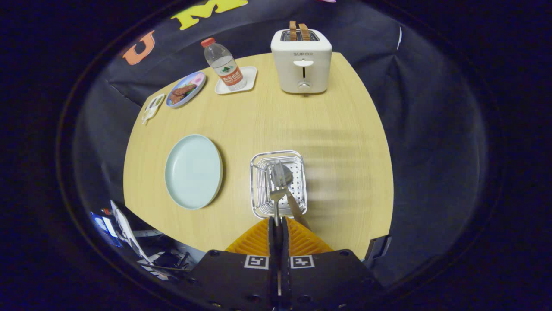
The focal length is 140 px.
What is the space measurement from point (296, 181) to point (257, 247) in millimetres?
198

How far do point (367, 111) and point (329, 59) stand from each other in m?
0.187

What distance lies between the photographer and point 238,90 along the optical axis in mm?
349

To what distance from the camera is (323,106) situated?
31.1cm

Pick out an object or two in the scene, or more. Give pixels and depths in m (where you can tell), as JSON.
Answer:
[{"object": "wire cutlery holder", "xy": [258, 190]}, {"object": "spoon", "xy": [286, 173]}, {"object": "clear water bottle", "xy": [224, 65]}, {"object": "white toaster", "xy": [301, 61], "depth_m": 0.194}, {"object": "small white tray", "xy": [250, 75], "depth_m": 0.362}, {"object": "fork", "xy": [277, 195], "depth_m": 0.164}]

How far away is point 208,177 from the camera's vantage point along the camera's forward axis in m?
0.297

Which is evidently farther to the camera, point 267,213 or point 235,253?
point 267,213

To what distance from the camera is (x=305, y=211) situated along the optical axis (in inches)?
9.79

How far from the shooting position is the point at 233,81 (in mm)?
310

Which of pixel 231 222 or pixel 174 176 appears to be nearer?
pixel 231 222

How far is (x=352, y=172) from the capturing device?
0.264 meters

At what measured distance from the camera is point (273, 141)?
1.002ft

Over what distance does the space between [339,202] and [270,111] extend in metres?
0.287

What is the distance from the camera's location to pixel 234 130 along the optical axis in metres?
0.326

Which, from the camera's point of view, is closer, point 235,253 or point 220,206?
point 235,253

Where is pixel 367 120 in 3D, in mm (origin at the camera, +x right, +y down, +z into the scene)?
(220, -109, 288)

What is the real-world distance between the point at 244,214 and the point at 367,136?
1.141 feet

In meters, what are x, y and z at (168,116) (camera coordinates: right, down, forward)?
(-0.444, -0.190, 0.390)
